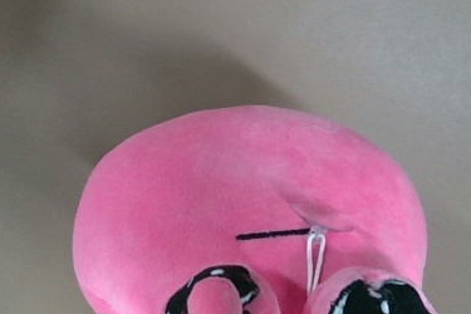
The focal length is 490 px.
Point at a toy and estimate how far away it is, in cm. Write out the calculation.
Pixel: (265, 211)
Endpoints: (74, 236), (422, 272)
Size in the image = √((422 - 74)² + (272 - 236)²) = 350 px
Actual size ≈ 17.8 cm
Distance = focal length · actual size / size in the image = 490 · 17.8 / 350 = 24.9 cm
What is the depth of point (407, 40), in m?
0.459
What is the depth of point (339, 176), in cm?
24.1
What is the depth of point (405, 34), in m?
0.458
